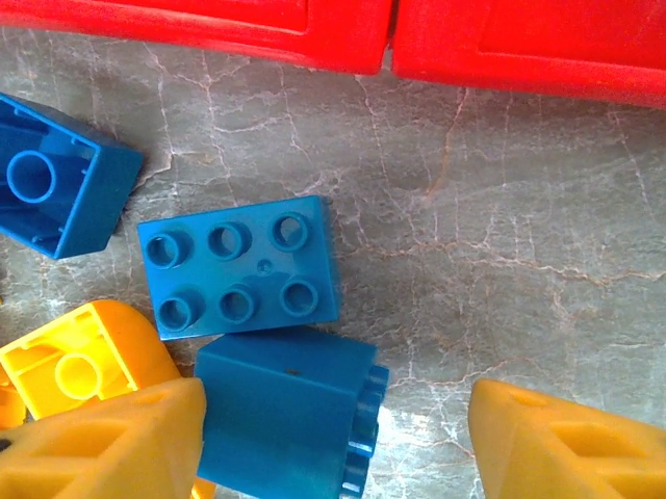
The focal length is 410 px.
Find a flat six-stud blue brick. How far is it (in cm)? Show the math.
Location: (240, 265)
Edges: (231, 208), (249, 331)
Apparent size = √((249 - 231)² + (331 - 208)²) = 124 px
Actual size ≈ 3.1 cm
Depth = focal length × actual size / apparent size = 410 × 3.1 / 124 = 10.2 cm
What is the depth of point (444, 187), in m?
0.114
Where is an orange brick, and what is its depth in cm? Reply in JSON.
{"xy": [73, 364], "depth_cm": 10.9}
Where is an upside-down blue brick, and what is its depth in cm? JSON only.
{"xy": [57, 187], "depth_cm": 10.2}
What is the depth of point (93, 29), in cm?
8.9
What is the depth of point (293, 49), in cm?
8.3
